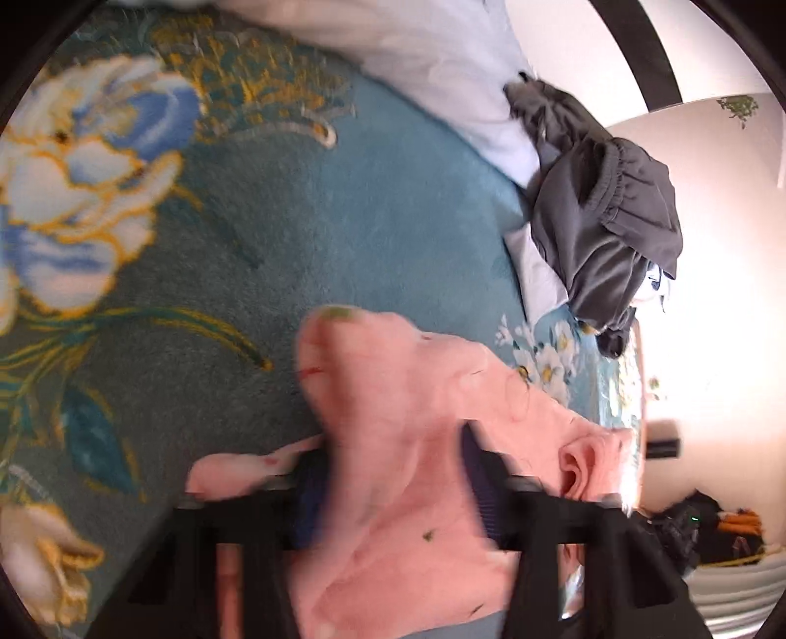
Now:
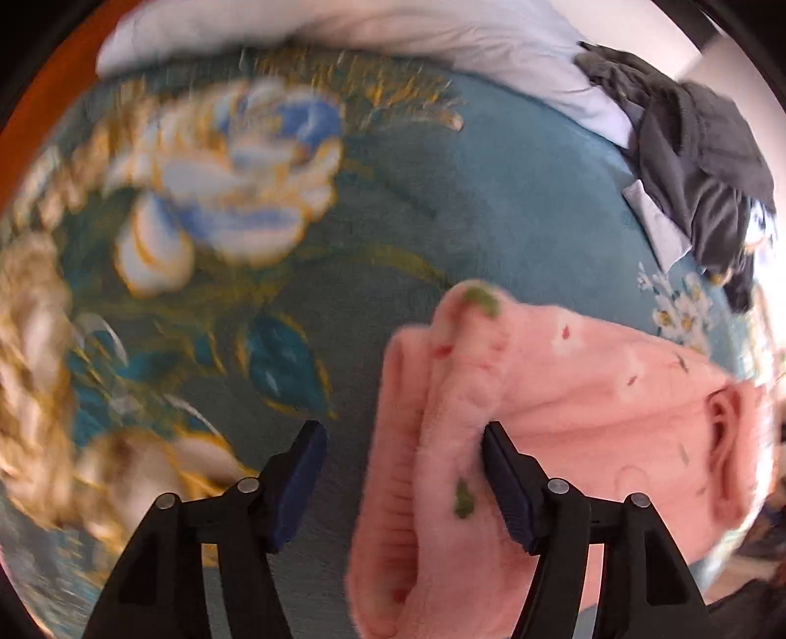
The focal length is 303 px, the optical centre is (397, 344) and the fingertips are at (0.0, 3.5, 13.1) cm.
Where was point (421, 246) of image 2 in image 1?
[233, 308]
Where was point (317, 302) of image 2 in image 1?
[120, 376]
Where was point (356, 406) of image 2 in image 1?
[161, 491]
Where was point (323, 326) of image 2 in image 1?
[127, 405]
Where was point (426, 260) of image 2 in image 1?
[236, 326]
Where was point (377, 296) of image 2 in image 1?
[179, 372]
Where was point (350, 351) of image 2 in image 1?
[153, 435]
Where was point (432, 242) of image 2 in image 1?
[246, 302]
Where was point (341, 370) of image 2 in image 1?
[146, 455]
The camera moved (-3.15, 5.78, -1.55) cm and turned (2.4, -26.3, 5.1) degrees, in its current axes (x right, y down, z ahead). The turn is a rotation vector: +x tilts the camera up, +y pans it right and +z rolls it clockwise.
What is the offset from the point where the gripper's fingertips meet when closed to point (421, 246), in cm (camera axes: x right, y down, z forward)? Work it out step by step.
Same point in image 1: (233, 308)
Lens distortion: large, but it mostly cancels out here
Corrected for the turn = (233, 308) rotated by (-2.4, 26.3, -5.1) degrees = (384, 332)
Parallax in y = 332 − 246 = 86 px
Pixels from centre = 332 − 344 = -12 px
Depth = (focal length × move down − pixels from centre × move ahead) / parallax = (303 × 5.78 − (-12) × (-1.55)) / 86 = (1751.34 − 18.6) / 86 = 1732.74 / 86 = 20.1 cm
Right of the camera ≈ 1.7 cm
Down from the camera ≈ -6.8 cm
Offset = (right, down, depth) − fingertips = (1.7, -6.8, 20.1) − (0.0, 3.5, 13.1) = (1.7, -10.3, 7.0) cm
Between the fingers? no
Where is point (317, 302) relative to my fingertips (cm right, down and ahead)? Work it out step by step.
Same point in image 1: (120, 376)
Lens distortion: too large to triangulate
Estimated depth ≈ 18.0 cm
Right of the camera ≈ -4.9 cm
Down from the camera ≈ -2.6 cm
Offset = (right, down, depth) − fingertips = (-4.9, -2.6, 18.0) − (0.0, 3.5, 13.1) = (-4.9, -6.1, 4.9) cm
Between the fingers? no
